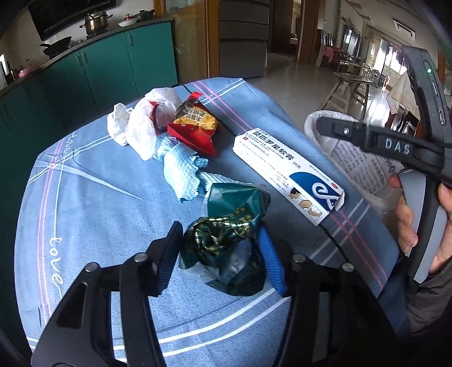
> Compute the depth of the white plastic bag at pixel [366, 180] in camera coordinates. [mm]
331 millimetres
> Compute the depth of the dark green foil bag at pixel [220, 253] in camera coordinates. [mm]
98 millimetres
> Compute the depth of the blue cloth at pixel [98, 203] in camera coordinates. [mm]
172 millimetres
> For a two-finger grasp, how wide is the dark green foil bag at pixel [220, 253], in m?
0.046 metres
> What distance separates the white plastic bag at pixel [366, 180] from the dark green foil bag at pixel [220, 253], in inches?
17.7 inches
